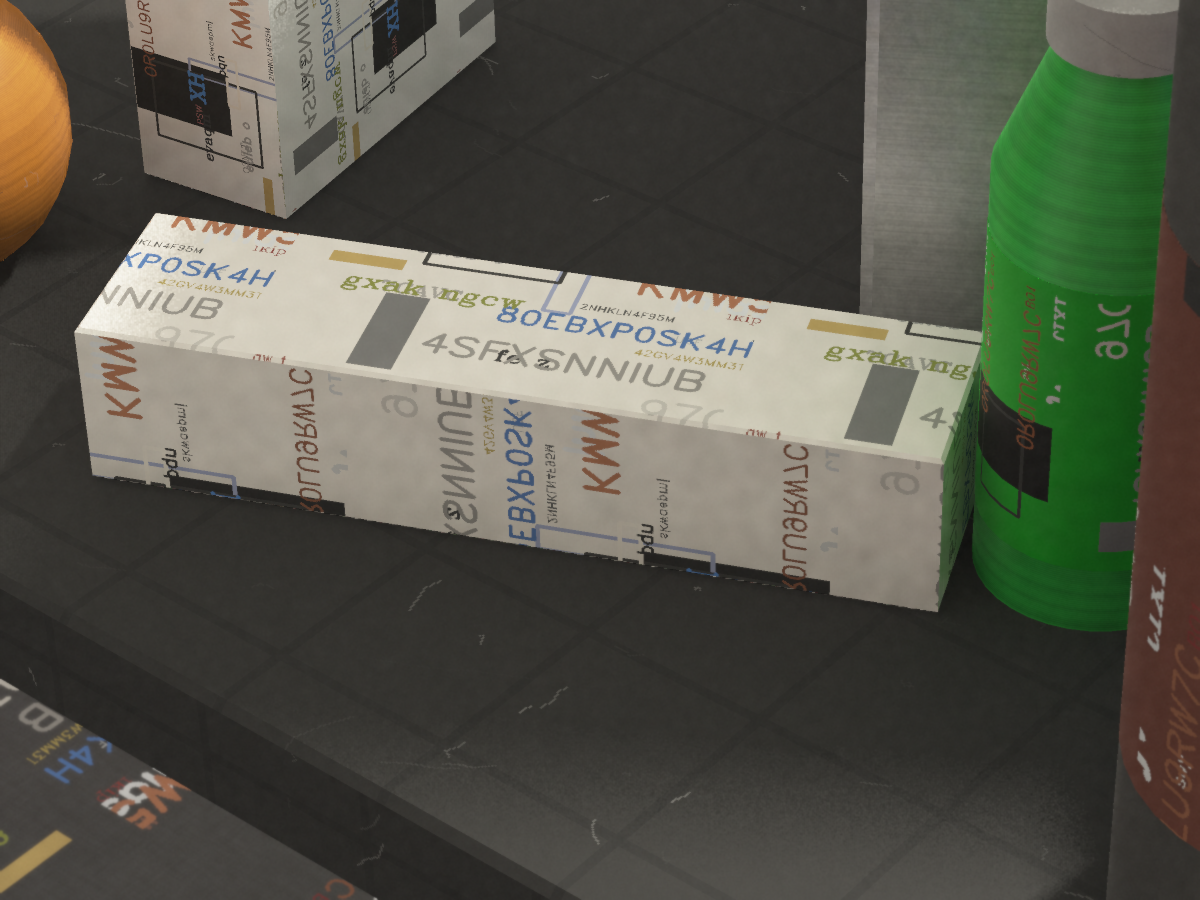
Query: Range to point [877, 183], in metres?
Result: 0.761
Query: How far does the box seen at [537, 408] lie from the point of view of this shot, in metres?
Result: 0.735
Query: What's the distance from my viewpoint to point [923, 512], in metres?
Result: 0.724
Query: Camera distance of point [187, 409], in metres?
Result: 0.761
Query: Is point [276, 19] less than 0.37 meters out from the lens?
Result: Nope
